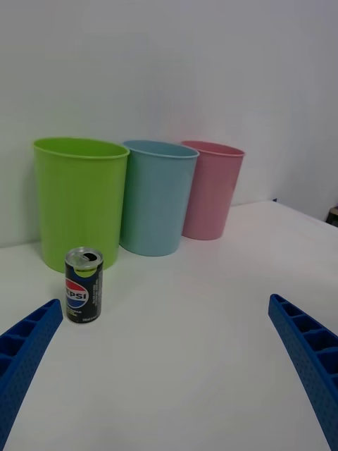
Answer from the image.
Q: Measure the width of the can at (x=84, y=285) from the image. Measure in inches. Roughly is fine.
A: 2 in
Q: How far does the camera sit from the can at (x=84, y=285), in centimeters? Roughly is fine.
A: 38 cm
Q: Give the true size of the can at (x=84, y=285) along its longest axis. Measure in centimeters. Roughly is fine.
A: 11 cm
